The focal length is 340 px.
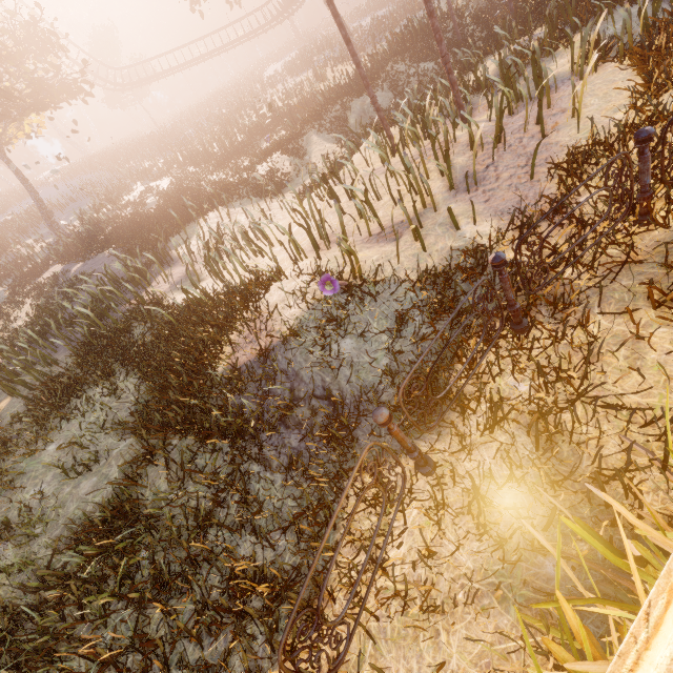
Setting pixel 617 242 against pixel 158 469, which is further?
pixel 158 469

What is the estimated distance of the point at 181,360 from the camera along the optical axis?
6652mm

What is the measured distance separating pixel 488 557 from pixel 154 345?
830cm

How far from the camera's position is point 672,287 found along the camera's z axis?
3.62 m

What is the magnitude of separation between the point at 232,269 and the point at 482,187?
677 centimetres

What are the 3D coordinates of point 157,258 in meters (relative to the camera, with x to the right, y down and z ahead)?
(-6.25, -2.73, 11.73)

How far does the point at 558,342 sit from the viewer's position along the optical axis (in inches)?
152

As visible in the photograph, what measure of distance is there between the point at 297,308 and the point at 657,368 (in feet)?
14.9

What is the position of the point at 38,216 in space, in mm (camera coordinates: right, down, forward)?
(-24266, -9801, 27391)

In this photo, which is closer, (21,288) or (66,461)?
(66,461)

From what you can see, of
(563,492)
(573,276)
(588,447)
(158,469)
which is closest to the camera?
(563,492)

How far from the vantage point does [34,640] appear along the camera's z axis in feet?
13.1

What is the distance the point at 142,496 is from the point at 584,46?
37.9 feet

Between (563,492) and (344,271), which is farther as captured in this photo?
(344,271)

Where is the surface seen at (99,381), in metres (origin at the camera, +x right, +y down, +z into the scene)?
(-5.46, 1.03, 7.75)

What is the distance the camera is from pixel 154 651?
3.44m

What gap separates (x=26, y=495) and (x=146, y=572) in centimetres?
358

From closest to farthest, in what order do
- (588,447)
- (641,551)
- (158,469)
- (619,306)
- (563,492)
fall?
(641,551) < (563,492) < (588,447) < (619,306) < (158,469)

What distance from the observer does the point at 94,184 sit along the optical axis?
28672 mm

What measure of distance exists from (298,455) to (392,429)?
1.77m

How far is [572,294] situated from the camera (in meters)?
4.07

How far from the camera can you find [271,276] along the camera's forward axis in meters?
6.68

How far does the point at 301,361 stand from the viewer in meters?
5.28
